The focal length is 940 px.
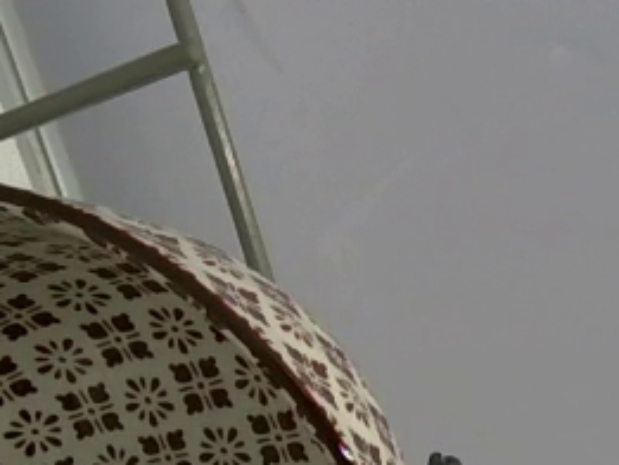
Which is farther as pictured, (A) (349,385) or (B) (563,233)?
(B) (563,233)

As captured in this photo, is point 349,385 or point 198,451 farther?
point 198,451

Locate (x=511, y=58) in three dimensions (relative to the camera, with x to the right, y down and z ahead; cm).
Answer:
(7.2, -6.1, 33.5)

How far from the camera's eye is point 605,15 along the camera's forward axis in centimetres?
31.9

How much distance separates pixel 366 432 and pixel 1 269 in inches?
2.68

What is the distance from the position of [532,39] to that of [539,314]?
0.100 m

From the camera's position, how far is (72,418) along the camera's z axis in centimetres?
17.3

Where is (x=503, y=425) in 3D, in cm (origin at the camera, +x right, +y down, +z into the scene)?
(7.7, 7.7, 36.2)

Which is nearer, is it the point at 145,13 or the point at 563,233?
the point at 563,233

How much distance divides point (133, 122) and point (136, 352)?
0.247 m

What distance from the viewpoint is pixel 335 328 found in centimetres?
38.4

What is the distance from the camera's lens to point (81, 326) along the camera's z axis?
165mm

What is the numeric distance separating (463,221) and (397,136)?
40 mm

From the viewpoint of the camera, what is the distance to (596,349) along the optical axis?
341mm

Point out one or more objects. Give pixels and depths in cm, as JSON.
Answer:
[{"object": "brown-speckled bowl", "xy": [8, 421], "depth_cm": 17.3}]

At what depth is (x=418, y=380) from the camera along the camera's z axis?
1.227ft

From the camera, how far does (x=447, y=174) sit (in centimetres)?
35.3

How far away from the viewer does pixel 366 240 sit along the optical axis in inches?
14.63
